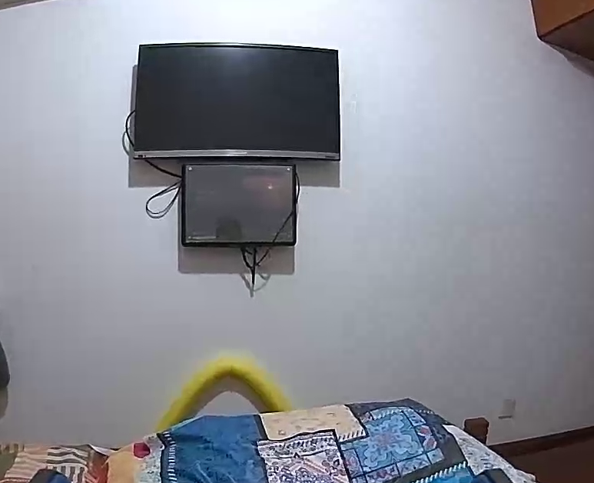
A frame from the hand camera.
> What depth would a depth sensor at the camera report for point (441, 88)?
186 cm.
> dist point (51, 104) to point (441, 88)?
153 cm.
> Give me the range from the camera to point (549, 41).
198 cm.
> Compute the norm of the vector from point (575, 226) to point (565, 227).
7 cm.
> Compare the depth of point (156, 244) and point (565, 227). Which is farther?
Point (565, 227).
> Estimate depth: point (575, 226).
202 cm.
